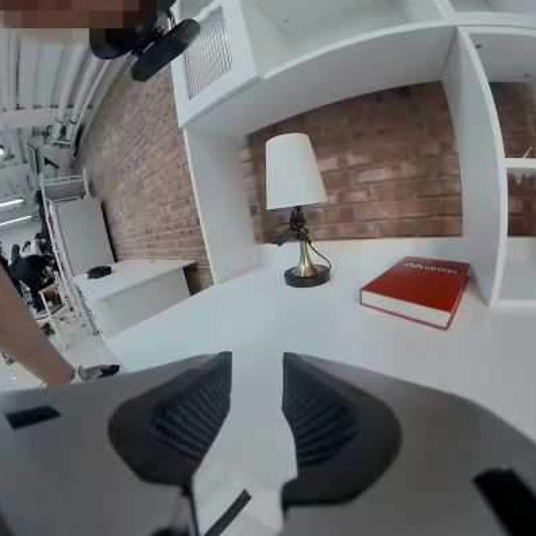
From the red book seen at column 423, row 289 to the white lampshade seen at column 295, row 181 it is 34.9 centimetres.
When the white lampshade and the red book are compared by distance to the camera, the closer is the red book.
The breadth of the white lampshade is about 12.8 centimetres.
